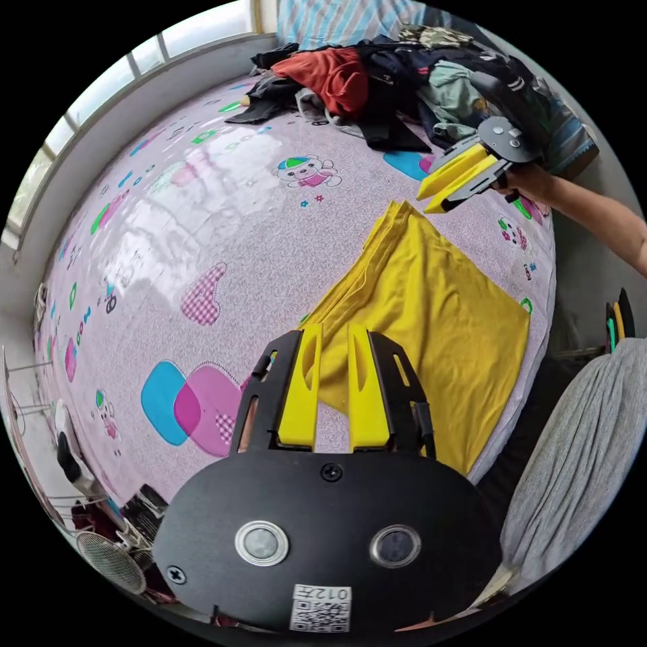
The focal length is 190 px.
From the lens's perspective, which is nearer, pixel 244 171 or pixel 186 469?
pixel 186 469

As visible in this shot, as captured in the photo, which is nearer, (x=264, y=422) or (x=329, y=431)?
(x=264, y=422)

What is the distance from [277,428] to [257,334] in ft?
0.611

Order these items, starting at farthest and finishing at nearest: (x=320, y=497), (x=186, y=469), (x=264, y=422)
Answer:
(x=186, y=469), (x=264, y=422), (x=320, y=497)

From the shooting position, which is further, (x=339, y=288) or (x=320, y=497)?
(x=339, y=288)

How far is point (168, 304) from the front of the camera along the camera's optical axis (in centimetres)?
23.8

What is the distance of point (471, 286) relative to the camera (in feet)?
0.798

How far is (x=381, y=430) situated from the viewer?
64 mm

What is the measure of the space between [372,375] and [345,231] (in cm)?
23.7

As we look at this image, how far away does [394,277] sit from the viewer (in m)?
0.241

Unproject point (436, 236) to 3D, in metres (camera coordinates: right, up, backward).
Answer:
(0.178, 0.150, -0.255)

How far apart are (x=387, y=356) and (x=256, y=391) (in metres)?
0.067

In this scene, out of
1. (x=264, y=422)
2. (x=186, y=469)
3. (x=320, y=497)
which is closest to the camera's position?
(x=320, y=497)

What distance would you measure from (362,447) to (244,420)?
0.155ft

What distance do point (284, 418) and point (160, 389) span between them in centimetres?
29.5

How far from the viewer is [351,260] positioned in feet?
0.820

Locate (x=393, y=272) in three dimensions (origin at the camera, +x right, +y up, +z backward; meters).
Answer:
(0.091, 0.077, -0.243)

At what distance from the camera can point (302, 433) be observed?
2.51 inches

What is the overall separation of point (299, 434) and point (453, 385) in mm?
244

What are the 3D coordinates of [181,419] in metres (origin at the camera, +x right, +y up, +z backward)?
(-0.219, -0.137, -0.217)

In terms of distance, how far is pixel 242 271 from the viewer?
24.5 centimetres

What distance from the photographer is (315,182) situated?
0.272 m

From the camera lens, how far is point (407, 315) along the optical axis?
0.760 feet
